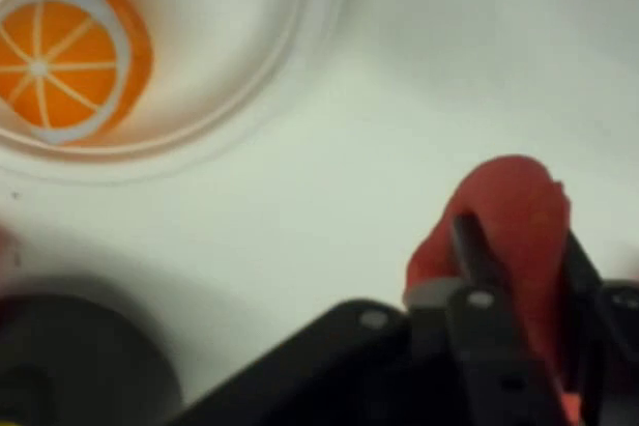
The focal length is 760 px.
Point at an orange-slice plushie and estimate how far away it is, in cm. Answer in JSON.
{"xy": [60, 49], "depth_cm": 23.0}
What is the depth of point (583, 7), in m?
0.281
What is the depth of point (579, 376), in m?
0.136
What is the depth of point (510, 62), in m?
0.288
